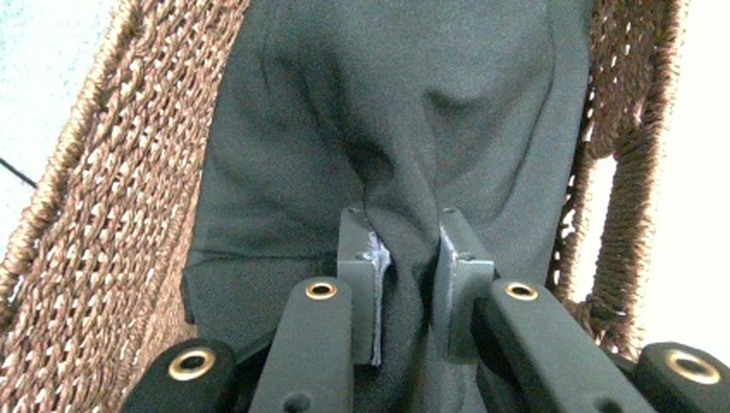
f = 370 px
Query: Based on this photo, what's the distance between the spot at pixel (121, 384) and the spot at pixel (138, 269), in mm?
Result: 84 millimeters
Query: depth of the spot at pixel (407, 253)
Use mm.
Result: 85 millimeters
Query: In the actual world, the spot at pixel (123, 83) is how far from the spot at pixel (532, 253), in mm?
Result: 213 millimeters
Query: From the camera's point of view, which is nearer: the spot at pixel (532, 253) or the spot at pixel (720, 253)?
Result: The spot at pixel (532, 253)
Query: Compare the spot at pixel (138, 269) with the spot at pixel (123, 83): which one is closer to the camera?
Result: The spot at pixel (123, 83)
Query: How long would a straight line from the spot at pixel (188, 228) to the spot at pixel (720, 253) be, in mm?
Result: 384 millimeters
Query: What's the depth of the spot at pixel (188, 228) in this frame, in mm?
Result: 287 millimeters
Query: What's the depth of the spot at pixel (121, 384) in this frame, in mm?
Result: 256 millimeters
